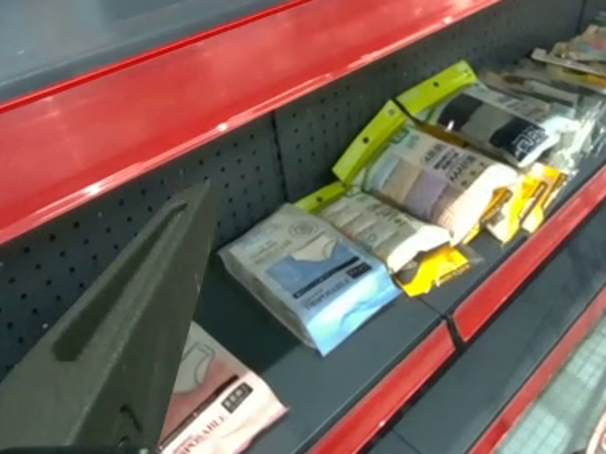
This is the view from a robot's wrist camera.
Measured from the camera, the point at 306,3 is 23.7 cm away.
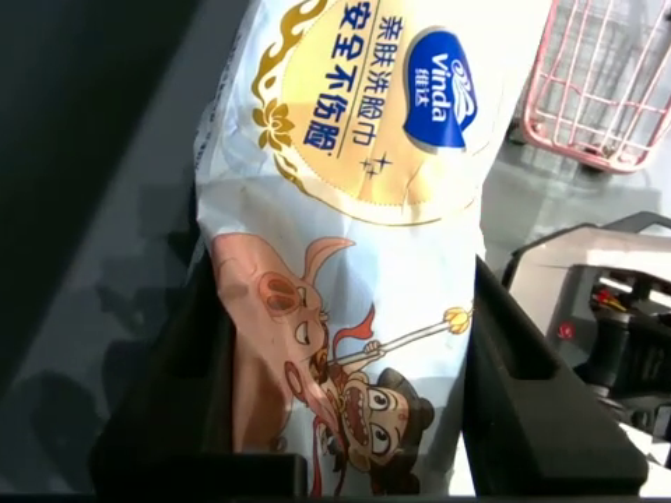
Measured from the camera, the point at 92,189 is 20.4 cm away.
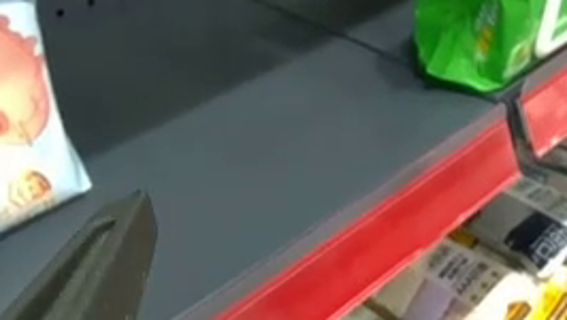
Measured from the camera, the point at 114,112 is 45.1 cm away.
